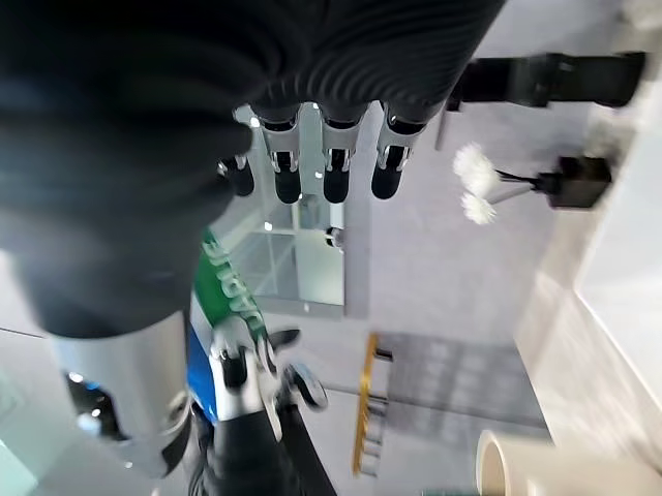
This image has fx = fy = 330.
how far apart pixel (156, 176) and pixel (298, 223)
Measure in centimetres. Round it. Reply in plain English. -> My estimate is 57 centimeters.
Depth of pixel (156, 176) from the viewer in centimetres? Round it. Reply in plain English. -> 6 centimeters from the camera.
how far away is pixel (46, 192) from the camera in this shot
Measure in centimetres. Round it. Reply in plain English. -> The depth is 6 centimeters.
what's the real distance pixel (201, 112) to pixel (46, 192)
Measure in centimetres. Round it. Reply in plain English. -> I get 3 centimeters.
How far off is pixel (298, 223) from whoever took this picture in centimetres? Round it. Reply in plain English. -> Estimated at 63 centimeters.
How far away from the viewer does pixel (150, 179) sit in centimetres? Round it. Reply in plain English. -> 6 centimeters.
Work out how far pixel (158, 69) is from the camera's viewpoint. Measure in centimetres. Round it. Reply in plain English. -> The camera is 5 centimeters from pixel (158, 69).
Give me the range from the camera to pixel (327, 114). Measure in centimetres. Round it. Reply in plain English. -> That's 12 centimeters.
